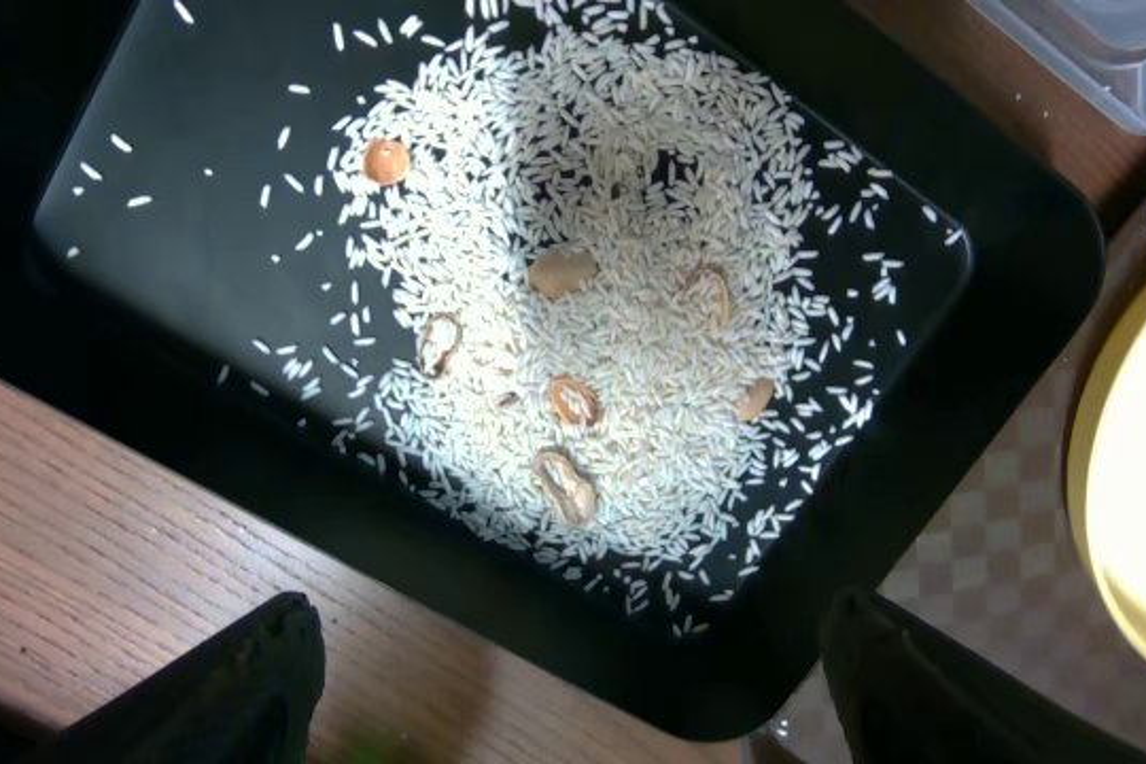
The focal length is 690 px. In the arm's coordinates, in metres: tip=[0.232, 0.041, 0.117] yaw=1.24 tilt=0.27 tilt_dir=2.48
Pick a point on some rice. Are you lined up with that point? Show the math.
Rice: at (616, 330)
Where the gripper would land: (530, 412)
Gap right in the picture ≈ 0.026 m
Gap up in the picture ≈ 0.026 m
Picture right, in the arm's axes = (cos(yaw), sin(yaw)) = (cos(1.24), sin(1.24)) = (0.325, 0.946)
Picture up, in the arm's axes = (-sin(yaw), cos(yaw)) = (-0.946, 0.325)
Move = gap right * picture right + gap up * picture up = 0.026 * (0.325, 0.946) + 0.026 * (-0.946, 0.325) = (-0.016, 0.033) m
New position = tip + move = (0.232, 0.041) + (-0.016, 0.033) = (0.216, 0.074) m
Distance to move = sqrt((-0.016)^2 + 0.033^2) = 0.037 m
Lined up (within 0.02 m)? 0.037 >= 0.02, so no
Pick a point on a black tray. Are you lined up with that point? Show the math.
Black tray: at (32, 234)
Where the gripper would land: (530, 412)
Gap right in the picture ≈ -0.143 m
Gap up in the picture ≈ 0.052 m
Picture right, in the arm's axes = (cos(yaw), sin(yaw)) = (cos(1.24), sin(1.24)) = (0.325, 0.946)
Picture up, in the arm's axes = (-sin(yaw), cos(yaw)) = (-0.946, 0.325)
Move = gap right * picture right + gap up * picture up = -0.143 * (0.325, 0.946) + 0.052 * (-0.946, 0.325) = (-0.096, -0.118) m
New position = tip + move = (0.232, 0.041) + (-0.096, -0.118) = (0.136, -0.077) m
Distance to move = sqrt((-0.096)^2 + (-0.118)^2) = 0.152 m
Lined up (within 0.02 m)? 0.152 >= 0.02, so no
